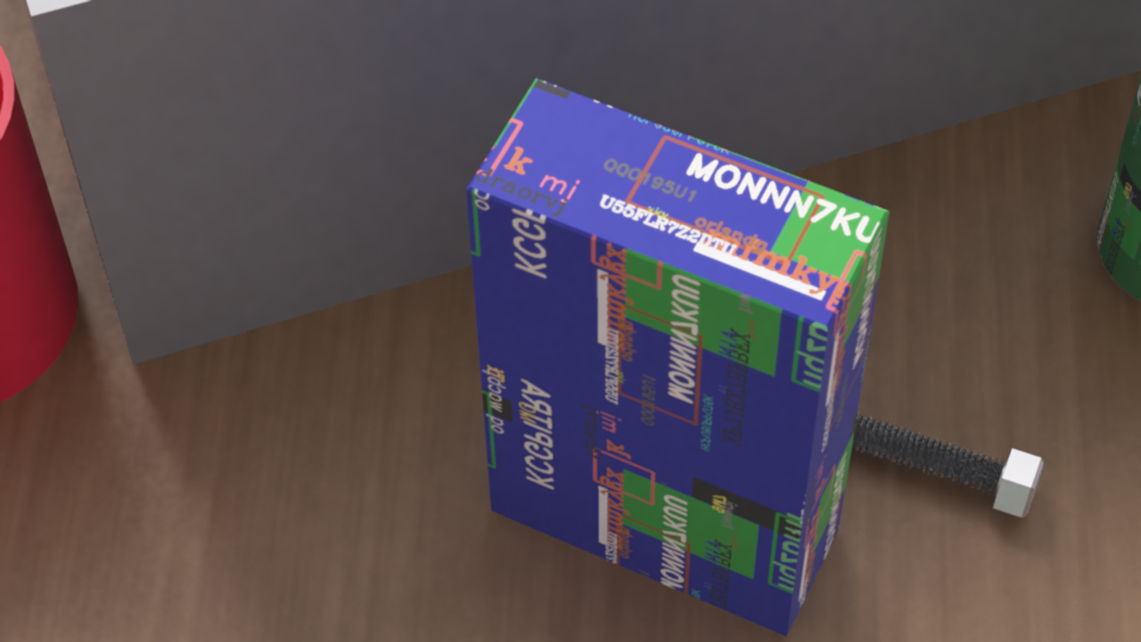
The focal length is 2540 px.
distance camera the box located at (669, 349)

The box located at (669, 349) is at a depth of 25.6 inches.

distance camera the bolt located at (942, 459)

The bolt located at (942, 459) is at a depth of 30.2 inches.

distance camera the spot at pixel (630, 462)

The spot at pixel (630, 462) is at a depth of 27.9 inches.

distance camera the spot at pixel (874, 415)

The spot at pixel (874, 415) is at a depth of 31.1 inches.

